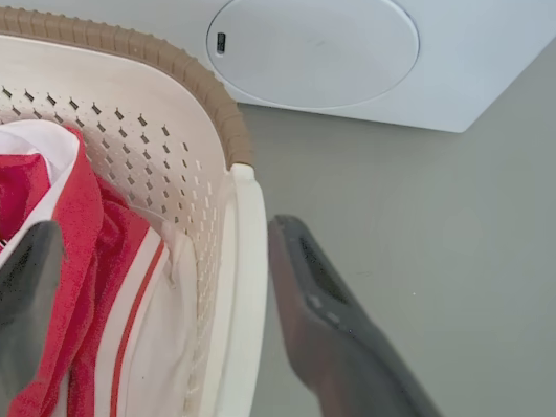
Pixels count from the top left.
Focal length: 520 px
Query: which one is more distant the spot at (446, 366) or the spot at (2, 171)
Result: The spot at (446, 366)
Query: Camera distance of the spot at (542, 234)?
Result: 36.4 centimeters
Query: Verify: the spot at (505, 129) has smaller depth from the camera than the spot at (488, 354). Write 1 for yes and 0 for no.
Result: 0
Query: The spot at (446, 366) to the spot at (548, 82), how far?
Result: 21.3 centimeters
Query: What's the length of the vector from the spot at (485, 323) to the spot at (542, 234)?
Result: 7.1 centimeters
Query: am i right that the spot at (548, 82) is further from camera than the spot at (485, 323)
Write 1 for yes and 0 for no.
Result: 1
